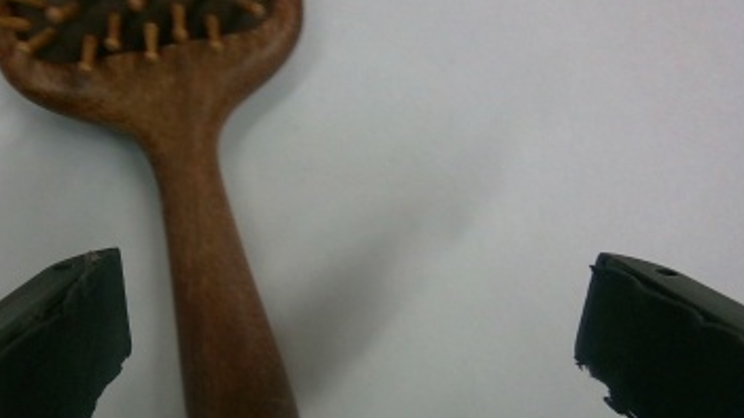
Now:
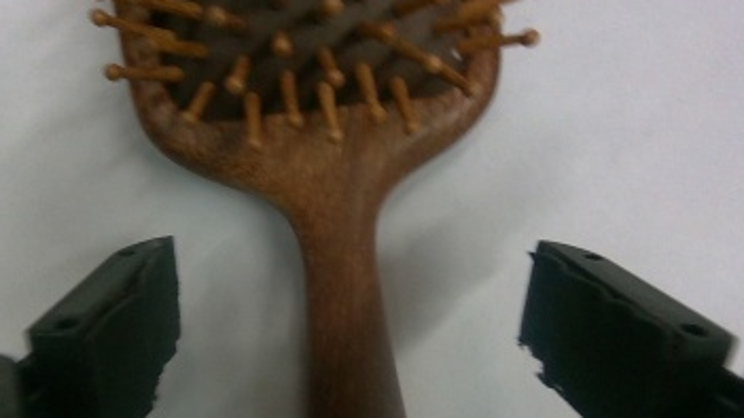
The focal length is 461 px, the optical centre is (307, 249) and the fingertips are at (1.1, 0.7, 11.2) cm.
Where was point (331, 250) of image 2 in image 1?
[175, 163]
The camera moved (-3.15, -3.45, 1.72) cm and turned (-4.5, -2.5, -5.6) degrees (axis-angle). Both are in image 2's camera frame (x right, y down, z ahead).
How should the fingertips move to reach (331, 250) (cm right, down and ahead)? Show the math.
Same point in image 1: (175, 163)
Lens distortion: small
Without the rotation = (175, 163) rotated by (4.5, 2.5, 5.6) degrees = (205, 114)
Parallax in y = 114 − 250 = -136 px
Pixels from centre = 114 − 249 = -135 px
Depth = (focal length × move down − pixels from centre × move ahead) ÷ parallax = (461 × (-3.45) − (-135) × 1.72) ÷ (-136) = (-1590.45 − (-232.2)) ÷ (-136) = -1358.25 ÷ (-136) = 10.0 cm
Right of the camera = (x − centre x) × depth ÷ focal length = (331 − 307) × 10.0 ÷ 461 = 0.5 cm
Down from the camera = (y − centre y) × depth ÷ focal length = (250 − 249) × 10.0 ÷ 461 = 0.0 cm
Offset = (right, down, depth) − fingertips = (0.5, 0.0, 10.0) − (1.1, 0.7, 11.2) = (-0.6, -0.7, -1.2) cm
Between the fingers? maybe
